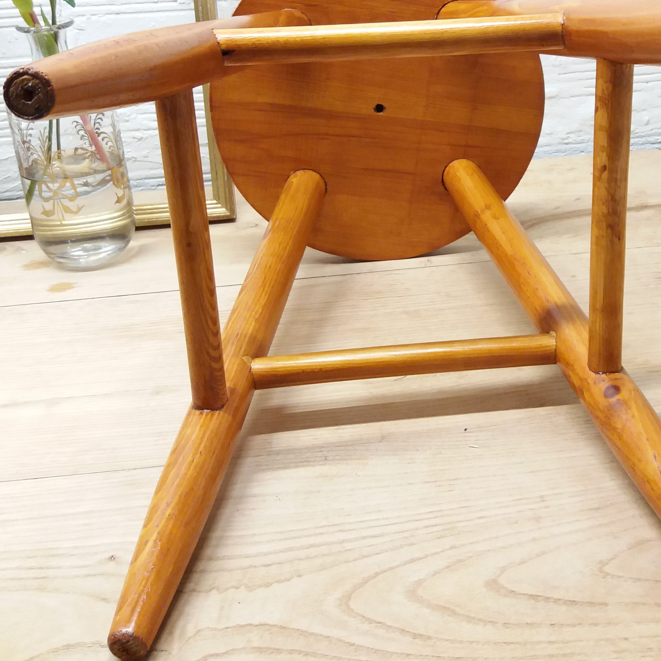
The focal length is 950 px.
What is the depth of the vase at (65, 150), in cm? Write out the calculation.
Opposite edges: (43, 26), (91, 265)
Physical size: about 22.1 cm
Apparent size = sqrt((91 - 43)^2 + (265 - 26)^2) = 244 px
Distance from the camera = focal length * physical size / apparent size = 950 * 22.1 / 244 = 86.0 cm
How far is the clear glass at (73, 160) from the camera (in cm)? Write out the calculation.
Opposite edges: (45, 25), (93, 265)
Physical size: about 22.1 cm
Apparent size = sqrt((93 - 45)^2 + (265 - 25)^2) = 245 px
Distance from the camera = focal length * physical size / apparent size = 950 * 22.1 / 245 = 85.7 cm
